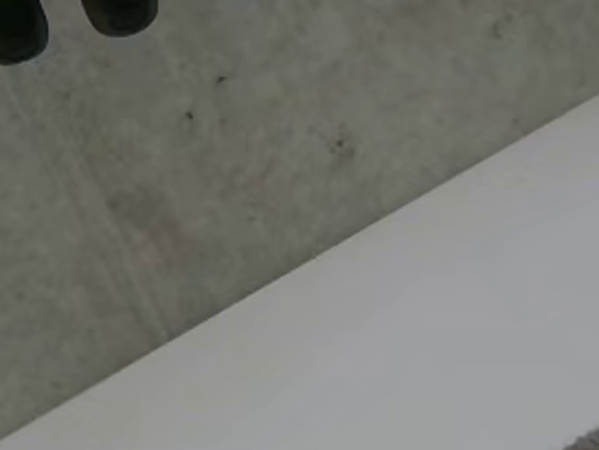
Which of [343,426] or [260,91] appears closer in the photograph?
[343,426]

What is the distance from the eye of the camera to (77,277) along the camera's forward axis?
2.222 feet

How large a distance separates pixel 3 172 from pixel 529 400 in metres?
0.431

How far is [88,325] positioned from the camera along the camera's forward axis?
26.85 inches

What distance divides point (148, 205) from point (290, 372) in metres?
0.222

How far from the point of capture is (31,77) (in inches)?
25.85

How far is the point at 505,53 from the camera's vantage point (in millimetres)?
838

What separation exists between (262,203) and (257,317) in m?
0.115

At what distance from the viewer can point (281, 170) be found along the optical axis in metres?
0.745

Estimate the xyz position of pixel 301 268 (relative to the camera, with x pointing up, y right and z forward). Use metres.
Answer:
(-0.038, 0.003, 0.737)

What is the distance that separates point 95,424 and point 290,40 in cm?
35.1

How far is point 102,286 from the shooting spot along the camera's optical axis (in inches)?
26.96

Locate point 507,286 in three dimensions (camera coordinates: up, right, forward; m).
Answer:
(-0.038, 0.128, 0.517)

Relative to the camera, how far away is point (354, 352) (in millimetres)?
526

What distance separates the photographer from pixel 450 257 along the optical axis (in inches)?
24.10

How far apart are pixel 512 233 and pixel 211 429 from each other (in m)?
0.252

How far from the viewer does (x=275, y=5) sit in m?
0.734

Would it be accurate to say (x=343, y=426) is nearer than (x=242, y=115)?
Yes

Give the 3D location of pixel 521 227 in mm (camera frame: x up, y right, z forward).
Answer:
(-2, 160, 610)

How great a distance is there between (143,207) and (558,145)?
0.365m
